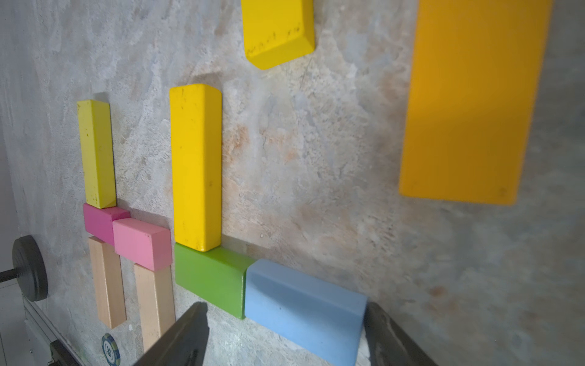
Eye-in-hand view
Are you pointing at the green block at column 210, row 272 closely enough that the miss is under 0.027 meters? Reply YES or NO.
NO
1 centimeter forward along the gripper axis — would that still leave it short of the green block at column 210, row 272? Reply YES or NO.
YES
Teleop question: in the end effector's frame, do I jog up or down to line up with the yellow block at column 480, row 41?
Move the gripper up.
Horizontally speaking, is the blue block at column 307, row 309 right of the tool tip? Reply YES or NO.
YES
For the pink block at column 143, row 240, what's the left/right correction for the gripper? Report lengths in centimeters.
Something like 11.2 centimeters left.
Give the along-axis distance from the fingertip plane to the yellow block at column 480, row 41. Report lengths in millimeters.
11 millimeters more.
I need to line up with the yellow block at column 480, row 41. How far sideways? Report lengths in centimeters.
Should be 5.8 centimeters right.
